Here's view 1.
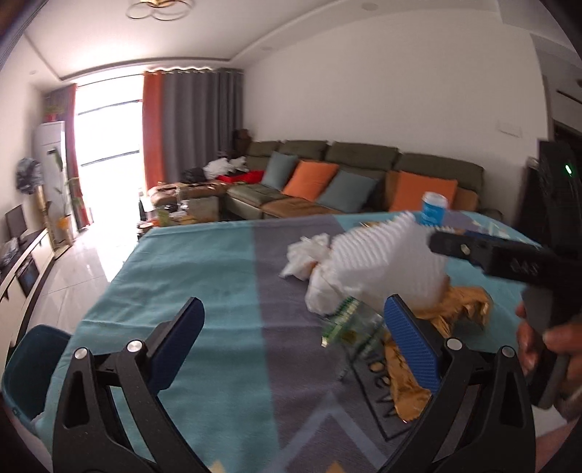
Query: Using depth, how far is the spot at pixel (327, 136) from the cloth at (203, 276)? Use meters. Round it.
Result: Measured in 3D, the distance from the spot at pixel (327, 136) to the cloth at (203, 276) is 2.2 metres.
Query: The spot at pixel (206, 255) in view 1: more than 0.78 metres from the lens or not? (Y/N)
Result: N
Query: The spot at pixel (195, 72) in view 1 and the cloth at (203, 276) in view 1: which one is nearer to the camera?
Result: Measured from the camera, the closer of the spot at pixel (195, 72) in view 1 and the cloth at (203, 276) in view 1 is the cloth at (203, 276) in view 1.
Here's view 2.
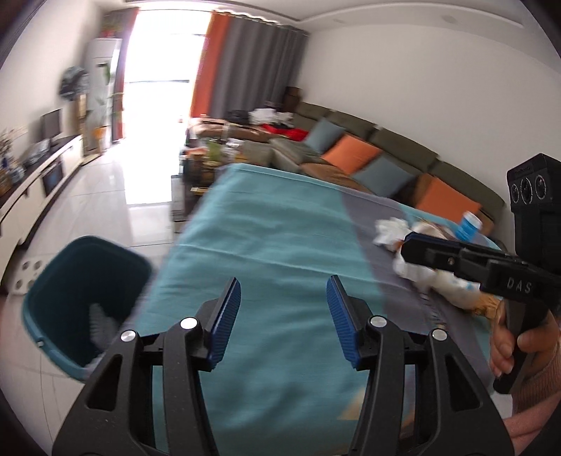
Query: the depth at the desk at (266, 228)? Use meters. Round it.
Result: The distance from the camera to the desk at (266, 228) comes out to 0.3 metres.
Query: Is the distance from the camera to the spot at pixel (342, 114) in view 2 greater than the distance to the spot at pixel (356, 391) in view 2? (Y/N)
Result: Y
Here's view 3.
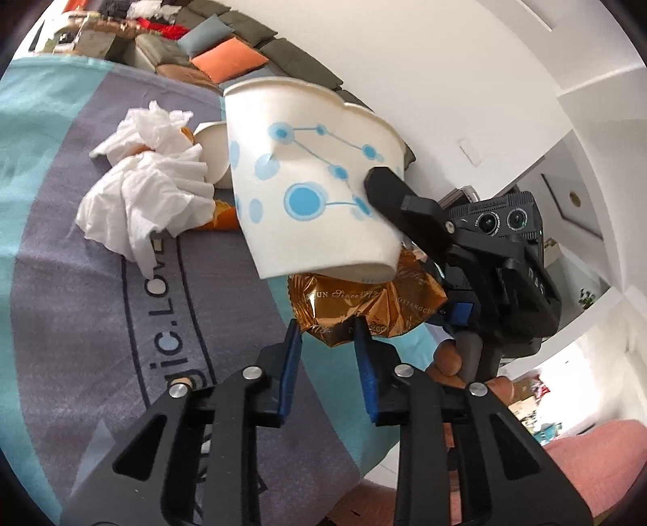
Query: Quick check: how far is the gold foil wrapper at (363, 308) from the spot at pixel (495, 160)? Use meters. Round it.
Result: Between the gold foil wrapper at (363, 308) and the spot at pixel (495, 160), the distance is 1.8 metres.
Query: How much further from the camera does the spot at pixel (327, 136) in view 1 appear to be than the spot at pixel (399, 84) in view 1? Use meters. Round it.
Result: The spot at pixel (327, 136) in view 1 is more remote from the camera than the spot at pixel (399, 84) in view 1 by 0.8 metres.
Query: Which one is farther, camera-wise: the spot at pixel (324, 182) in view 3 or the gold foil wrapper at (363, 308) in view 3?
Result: Comparing how far the spot at pixel (324, 182) in view 3 and the gold foil wrapper at (363, 308) in view 3 are from the camera, the farther is the gold foil wrapper at (363, 308) in view 3.
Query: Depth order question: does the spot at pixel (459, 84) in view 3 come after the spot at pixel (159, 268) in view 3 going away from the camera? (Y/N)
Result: Y
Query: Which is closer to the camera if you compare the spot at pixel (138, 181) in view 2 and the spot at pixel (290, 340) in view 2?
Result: In the comparison between the spot at pixel (138, 181) in view 2 and the spot at pixel (290, 340) in view 2, the closer to the camera is the spot at pixel (290, 340) in view 2.
